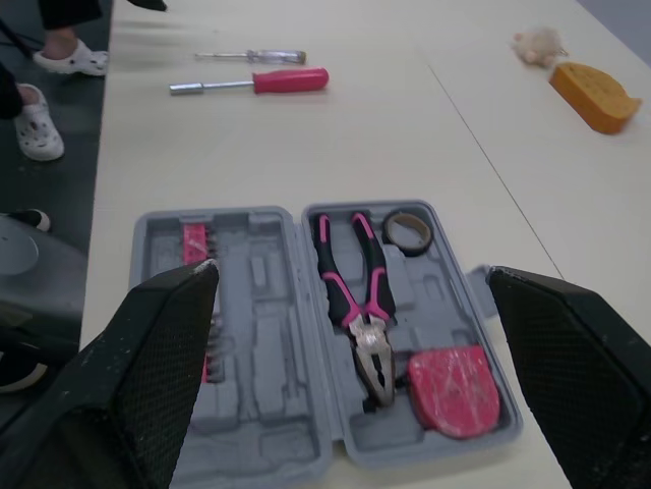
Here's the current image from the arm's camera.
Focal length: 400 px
depth reading for the point at (146,235)	299 mm
range to the point at (112,272)	293 mm
straight-line distance the point at (306,89) to the point at (401,392)	338 mm
the point at (232,242) observed depth	317 mm
the point at (401,392) distance from lens	266 mm
the point at (306,89) vs the point at (390,434) farther	the point at (306,89)
